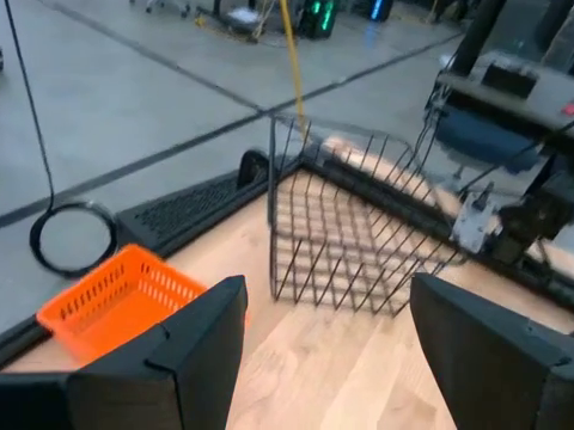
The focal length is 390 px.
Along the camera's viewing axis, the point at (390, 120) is 3153 millimeters out.
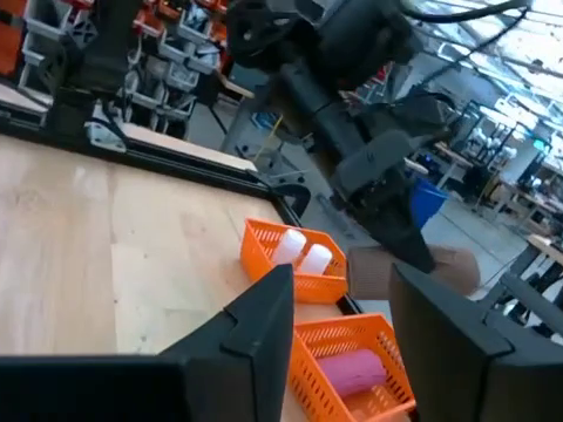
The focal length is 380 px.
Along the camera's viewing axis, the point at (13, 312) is 316 millimeters out.
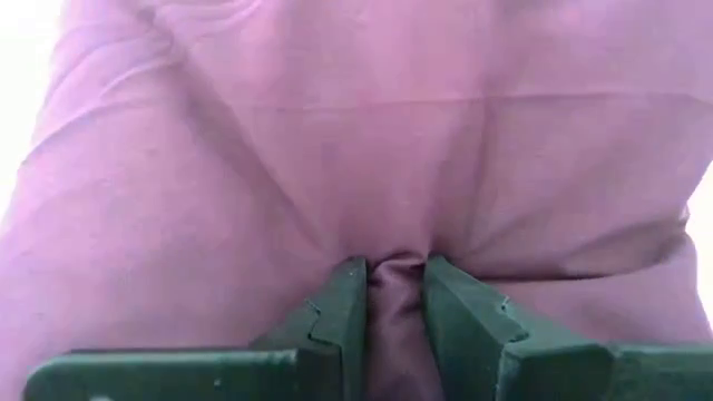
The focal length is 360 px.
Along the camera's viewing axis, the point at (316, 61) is 133 millimeters out.
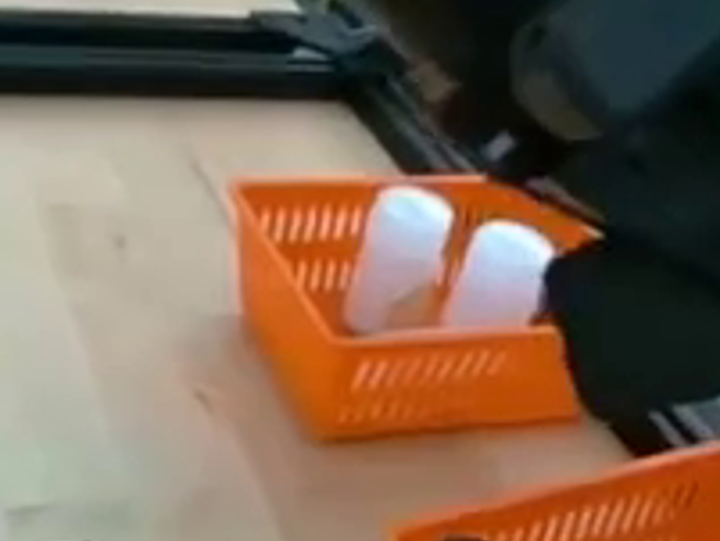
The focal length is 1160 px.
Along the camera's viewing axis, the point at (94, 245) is 521 millimeters out.
